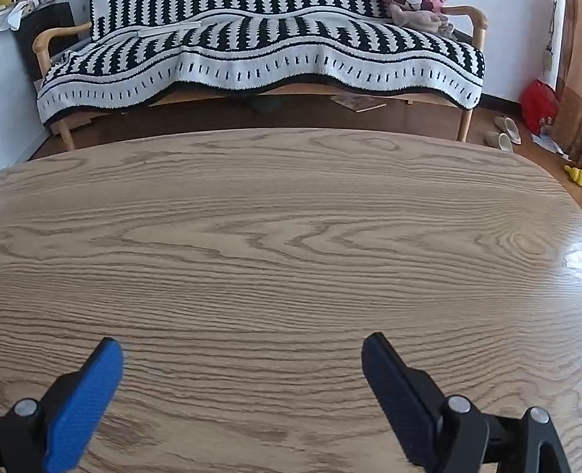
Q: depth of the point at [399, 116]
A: 148.5 centimetres
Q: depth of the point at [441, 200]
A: 32.0 centimetres
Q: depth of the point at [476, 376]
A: 18.8 centimetres
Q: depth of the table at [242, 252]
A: 26.4 centimetres
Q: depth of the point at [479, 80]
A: 89.3 centimetres
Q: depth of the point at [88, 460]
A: 13.6 centimetres
